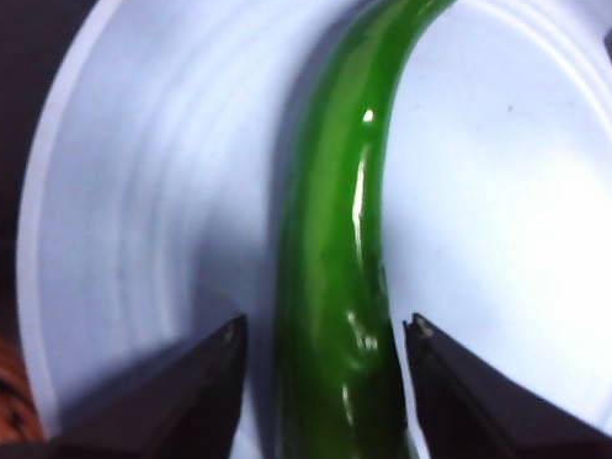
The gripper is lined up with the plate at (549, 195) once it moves 7.2 centimeters to the right and 1.6 centimeters up.
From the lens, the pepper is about 11.6 centimeters away.
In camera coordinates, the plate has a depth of 18.1 centimeters.
